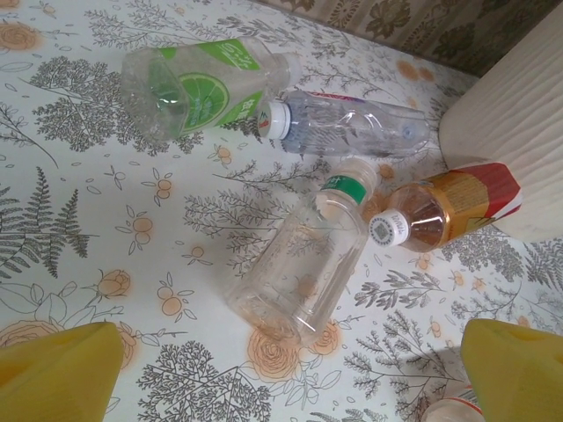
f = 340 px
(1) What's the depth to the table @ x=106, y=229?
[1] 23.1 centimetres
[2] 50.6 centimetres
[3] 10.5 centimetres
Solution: [1] 23.1 centimetres
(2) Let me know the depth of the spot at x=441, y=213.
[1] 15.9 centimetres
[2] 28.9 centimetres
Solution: [2] 28.9 centimetres
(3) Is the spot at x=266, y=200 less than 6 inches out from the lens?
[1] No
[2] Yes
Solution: [1] No
